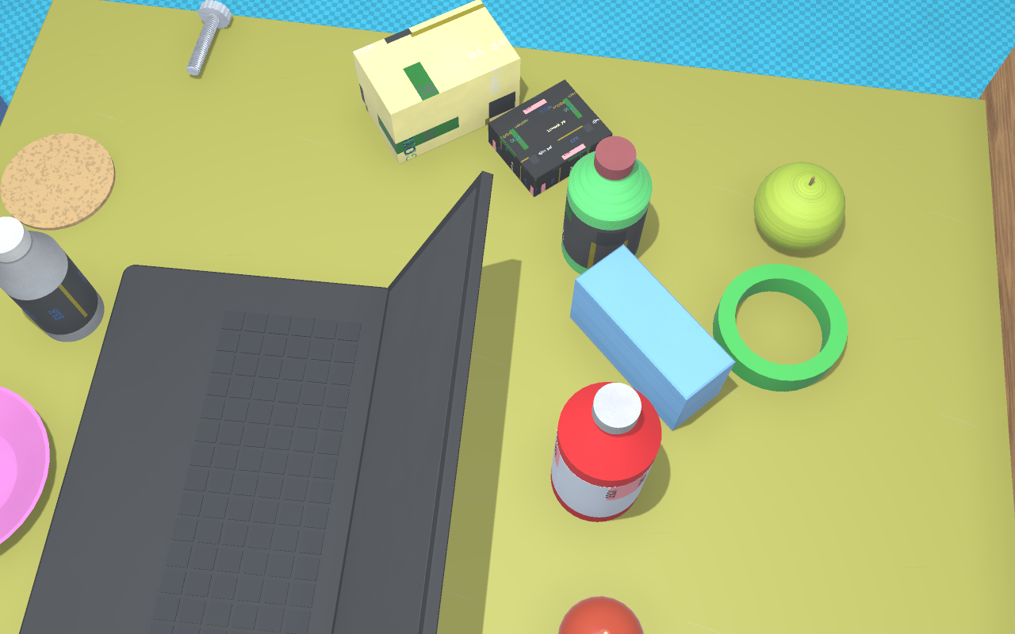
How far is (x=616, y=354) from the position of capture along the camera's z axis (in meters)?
0.807

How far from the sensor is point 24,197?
88.8cm

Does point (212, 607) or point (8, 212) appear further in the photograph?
point (8, 212)

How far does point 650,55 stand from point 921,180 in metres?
1.046

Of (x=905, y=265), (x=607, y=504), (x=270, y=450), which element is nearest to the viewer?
(x=607, y=504)

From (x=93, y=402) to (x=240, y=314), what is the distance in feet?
0.430

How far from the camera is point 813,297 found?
837 mm

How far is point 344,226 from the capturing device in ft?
2.894

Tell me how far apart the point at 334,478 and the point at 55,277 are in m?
0.254

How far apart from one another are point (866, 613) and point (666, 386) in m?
0.219

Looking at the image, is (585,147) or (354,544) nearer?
(354,544)

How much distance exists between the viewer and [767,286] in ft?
2.784

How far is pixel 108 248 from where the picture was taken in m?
0.872

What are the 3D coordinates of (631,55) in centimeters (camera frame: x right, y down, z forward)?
(22.7, -48.0, 188.3)

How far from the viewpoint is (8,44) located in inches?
74.24

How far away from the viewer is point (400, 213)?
88.8 centimetres

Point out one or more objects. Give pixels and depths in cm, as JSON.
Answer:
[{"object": "box", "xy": [546, 136], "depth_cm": 88.6}, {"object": "coaster", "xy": [58, 181], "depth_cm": 89.5}]

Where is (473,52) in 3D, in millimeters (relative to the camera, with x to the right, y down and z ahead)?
(-28, -223, 868)
